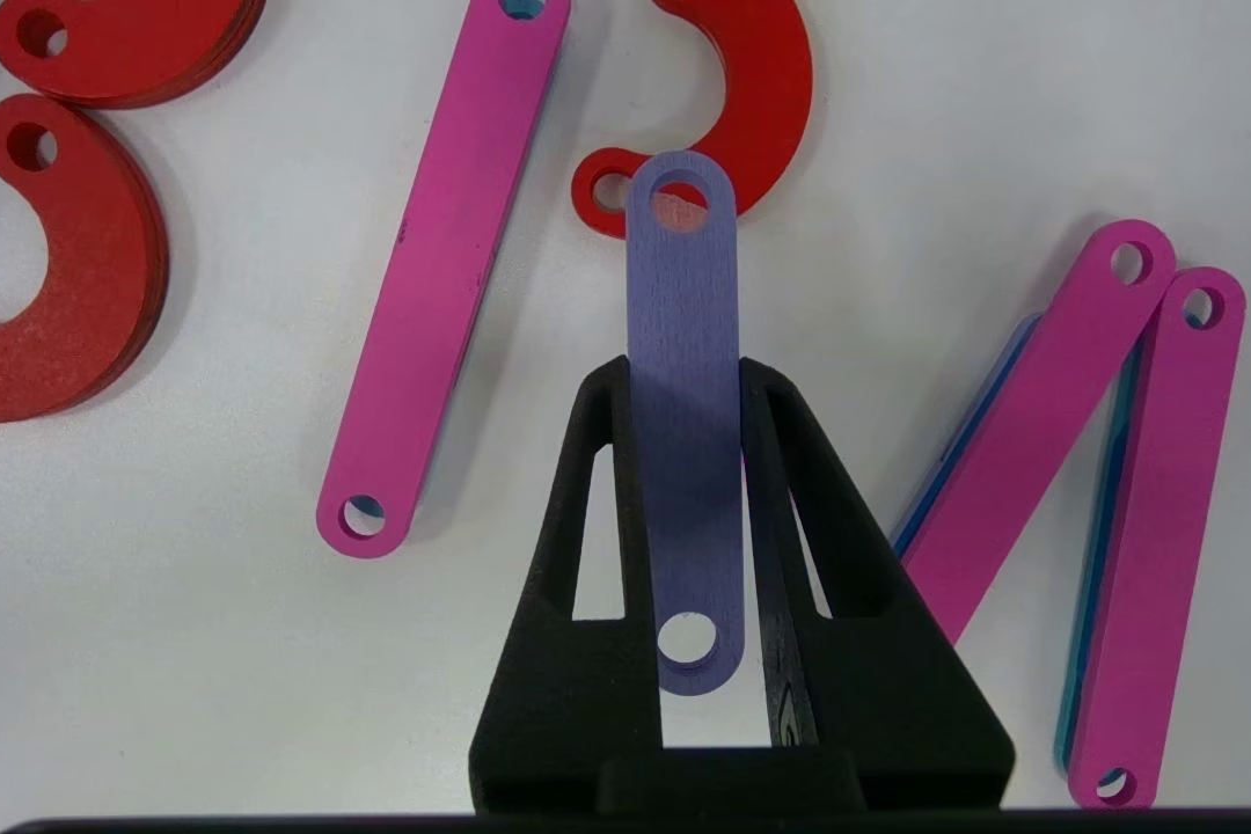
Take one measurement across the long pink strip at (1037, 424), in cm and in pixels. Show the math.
Physical size ≈ 2.0 cm
Edges: (996, 400), (1072, 445)
Size in the image = √((1072 − 996)² + (445 − 400)²) = 88 px
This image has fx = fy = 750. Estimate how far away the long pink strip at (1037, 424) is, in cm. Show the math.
Depth = focal length × physical size / size in the image = 750 × 2.0 / 88 = 17.0 cm
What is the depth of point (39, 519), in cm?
16.5
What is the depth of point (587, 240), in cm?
16.7
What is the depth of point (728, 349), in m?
0.123
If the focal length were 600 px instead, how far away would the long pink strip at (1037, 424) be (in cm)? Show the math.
Depth = focal length × physical size / size in the image = 600 × 2.0 / 88 = 13.6 cm
